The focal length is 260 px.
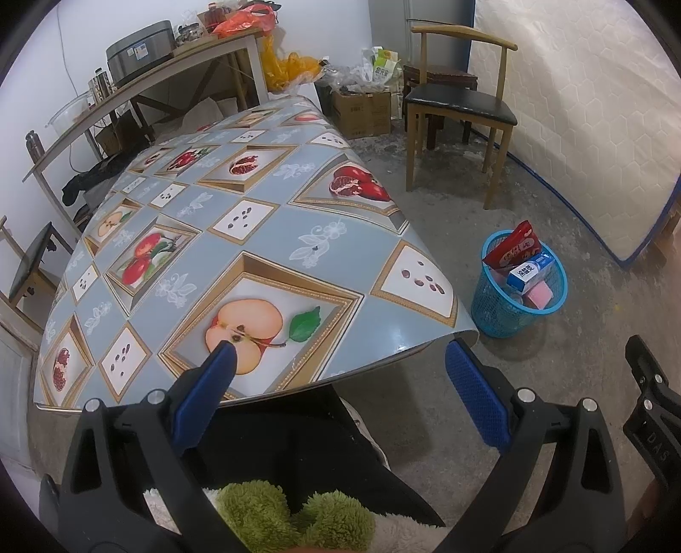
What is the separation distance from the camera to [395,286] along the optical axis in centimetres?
19.8

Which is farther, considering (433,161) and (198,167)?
(433,161)

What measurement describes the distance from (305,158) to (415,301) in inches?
10.42

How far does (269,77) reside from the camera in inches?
50.74

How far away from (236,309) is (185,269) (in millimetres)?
93

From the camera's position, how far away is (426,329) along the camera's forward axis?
6.81 inches

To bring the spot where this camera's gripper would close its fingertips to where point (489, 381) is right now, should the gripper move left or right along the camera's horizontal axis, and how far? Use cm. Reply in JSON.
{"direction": "right", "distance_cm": 5.1}

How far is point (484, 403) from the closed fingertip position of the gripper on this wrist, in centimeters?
7.8

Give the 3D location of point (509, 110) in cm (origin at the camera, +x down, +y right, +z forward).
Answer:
(-59.6, 62.3, 69.1)

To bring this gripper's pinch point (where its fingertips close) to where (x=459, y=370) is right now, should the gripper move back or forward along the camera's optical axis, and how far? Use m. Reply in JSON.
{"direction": "back", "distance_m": 0.035}

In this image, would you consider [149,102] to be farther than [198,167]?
Yes

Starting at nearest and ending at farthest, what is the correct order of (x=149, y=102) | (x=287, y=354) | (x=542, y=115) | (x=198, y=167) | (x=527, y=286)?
(x=287, y=354) → (x=198, y=167) → (x=527, y=286) → (x=542, y=115) → (x=149, y=102)

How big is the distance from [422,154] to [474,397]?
55.54 inches

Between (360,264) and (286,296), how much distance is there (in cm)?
6.7

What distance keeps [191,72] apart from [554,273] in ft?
6.861

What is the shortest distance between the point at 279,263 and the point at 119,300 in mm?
215

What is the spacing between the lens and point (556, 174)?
3.114 ft

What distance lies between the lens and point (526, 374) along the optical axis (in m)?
0.553

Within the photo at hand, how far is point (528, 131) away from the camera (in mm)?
1010

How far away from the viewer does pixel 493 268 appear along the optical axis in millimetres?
535

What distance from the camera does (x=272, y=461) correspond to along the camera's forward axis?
5.79 inches

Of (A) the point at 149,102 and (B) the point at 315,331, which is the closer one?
(B) the point at 315,331

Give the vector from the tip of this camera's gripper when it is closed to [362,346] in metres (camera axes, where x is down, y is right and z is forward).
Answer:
(0.018, 0.014, 0.044)

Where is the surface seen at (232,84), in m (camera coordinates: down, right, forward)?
(-1.112, -0.657, 1.173)

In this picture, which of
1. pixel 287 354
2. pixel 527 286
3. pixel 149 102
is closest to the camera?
pixel 287 354

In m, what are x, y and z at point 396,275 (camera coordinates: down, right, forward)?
(0.004, 0.043, 0.205)

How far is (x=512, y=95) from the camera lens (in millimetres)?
999
